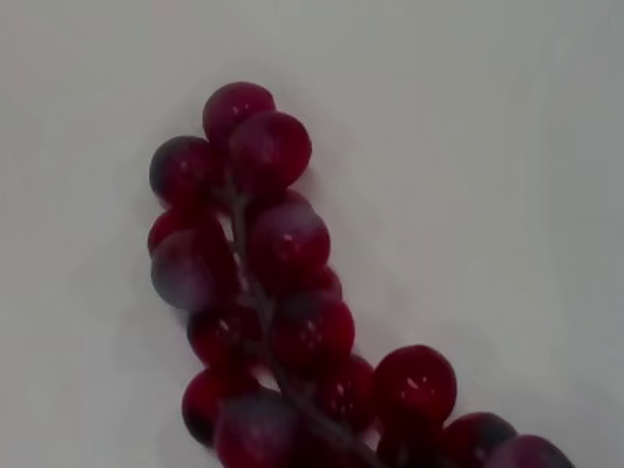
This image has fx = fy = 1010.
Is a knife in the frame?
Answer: No
What's the distance from my viewpoint to the spot at (39, 206)? A rough figure will do.
Answer: 22 centimeters, roughly.
